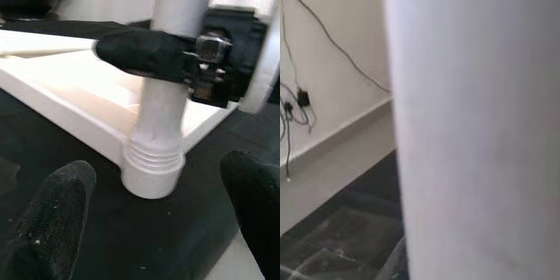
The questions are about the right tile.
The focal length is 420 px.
### Roughly how far is the spot at x=443, y=59 from the spot at x=370, y=260 in the actual scene? Answer in cm.
27.4

### Range to the spot at x=305, y=231? Answer in cm.
33.7

### Which lies at a shorter distance from the camera: the spot at x=321, y=232 or the spot at x=443, y=59?
spot at x=443, y=59

### Roughly how much farther back than the spot at x=370, y=260 is the spot at x=372, y=179? Answer in cm.
9.2

